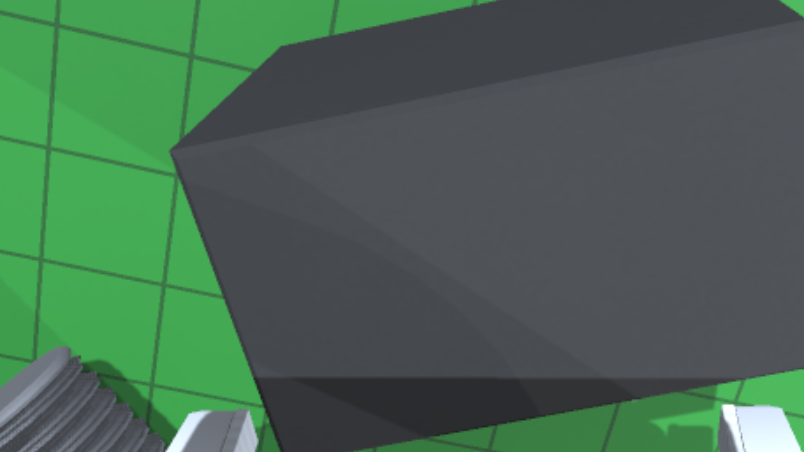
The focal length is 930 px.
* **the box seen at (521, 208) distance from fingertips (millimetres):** 43
